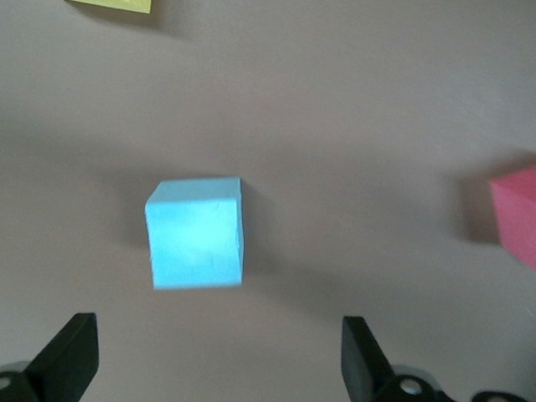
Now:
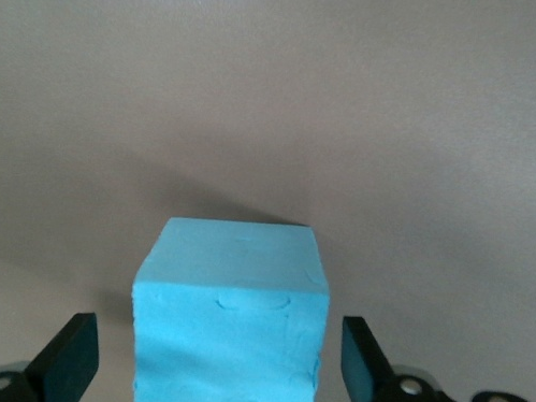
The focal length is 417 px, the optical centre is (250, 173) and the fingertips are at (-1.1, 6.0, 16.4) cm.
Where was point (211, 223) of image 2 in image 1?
[183, 180]
